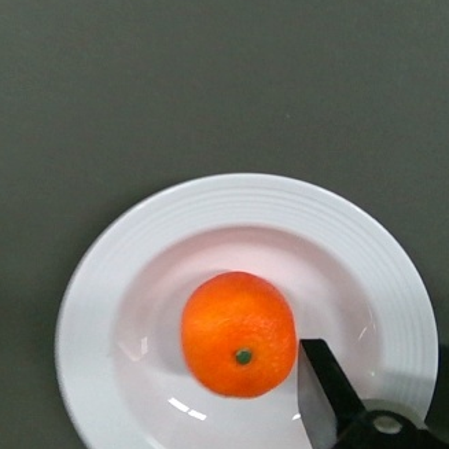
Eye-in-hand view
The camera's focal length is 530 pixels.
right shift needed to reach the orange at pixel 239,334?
Yes
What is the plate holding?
There is an orange on the plate.
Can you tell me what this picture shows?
It shows an orange fruit with a green stem end on a white plate with a ridged rim, set on a dark grey surface, with part of a gripper at the lower right.
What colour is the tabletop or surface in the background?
The surface is dark grey.
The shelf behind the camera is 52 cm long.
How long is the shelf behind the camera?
52 cm
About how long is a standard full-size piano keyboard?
A standard 88-key piano keyboard is about 1.2 metres long.
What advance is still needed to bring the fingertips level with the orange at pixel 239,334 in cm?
10.7 cm along the approach axis.
